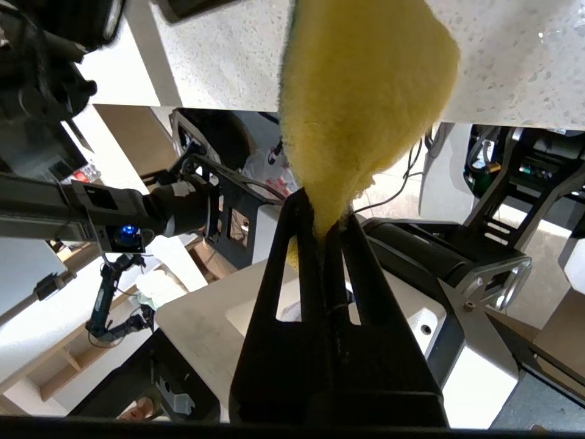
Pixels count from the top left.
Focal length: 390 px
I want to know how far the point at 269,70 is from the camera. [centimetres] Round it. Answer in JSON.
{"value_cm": 33}

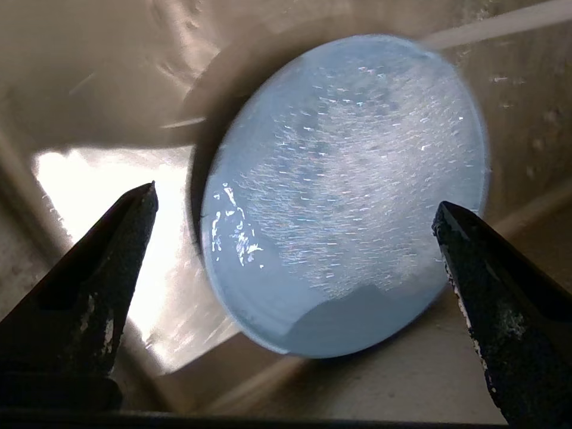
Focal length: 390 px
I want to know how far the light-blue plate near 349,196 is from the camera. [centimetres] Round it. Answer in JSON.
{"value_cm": 24}

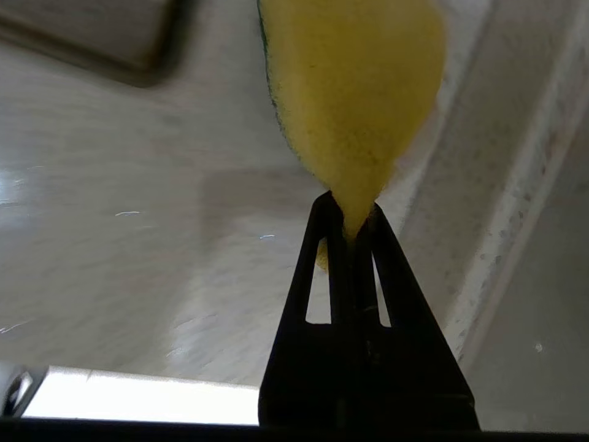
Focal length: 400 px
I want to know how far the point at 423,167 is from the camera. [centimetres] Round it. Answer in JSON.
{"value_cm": 16}

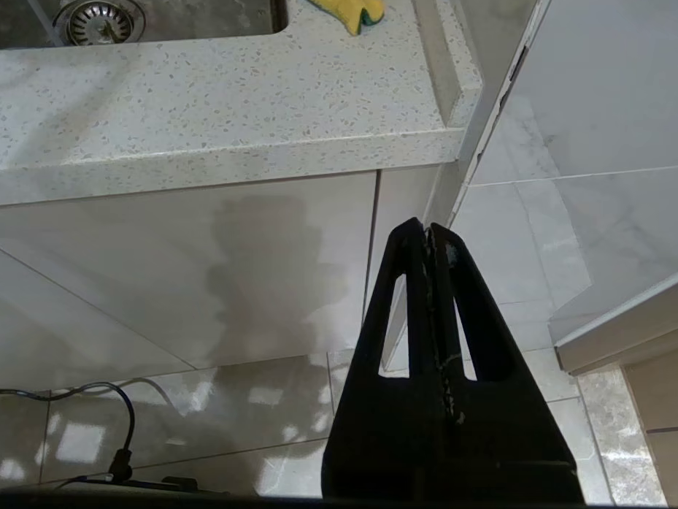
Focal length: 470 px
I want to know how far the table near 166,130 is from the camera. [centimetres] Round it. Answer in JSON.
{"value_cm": 30}

